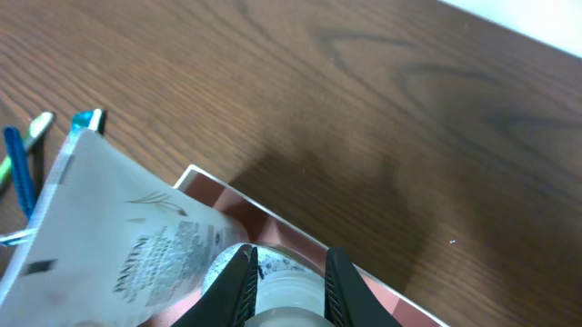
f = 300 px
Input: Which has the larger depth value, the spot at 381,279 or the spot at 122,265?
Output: spot at 381,279
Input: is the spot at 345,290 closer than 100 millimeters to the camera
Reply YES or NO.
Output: YES.
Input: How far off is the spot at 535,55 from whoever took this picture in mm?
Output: 302
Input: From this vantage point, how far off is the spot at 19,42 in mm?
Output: 335
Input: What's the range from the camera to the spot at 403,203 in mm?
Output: 274
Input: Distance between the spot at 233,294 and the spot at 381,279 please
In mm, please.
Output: 226
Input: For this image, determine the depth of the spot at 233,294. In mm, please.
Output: 68
